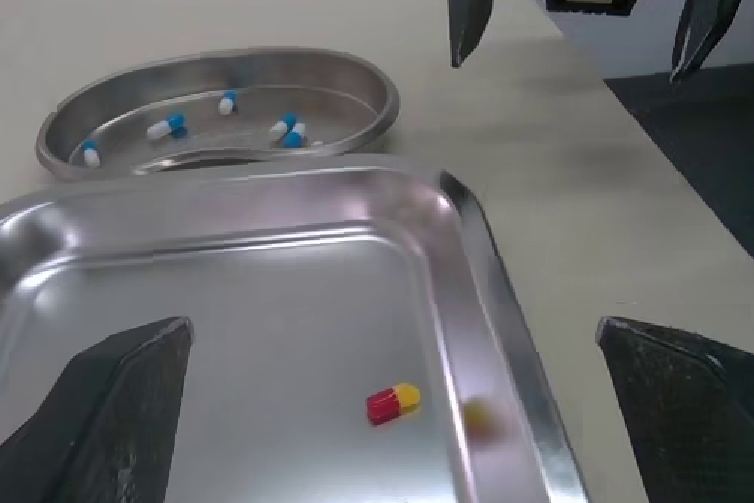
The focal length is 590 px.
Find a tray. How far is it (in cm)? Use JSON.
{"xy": [346, 101], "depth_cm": 31.2}
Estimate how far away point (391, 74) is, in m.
0.342
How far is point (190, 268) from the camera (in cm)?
24.3
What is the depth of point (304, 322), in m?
0.219
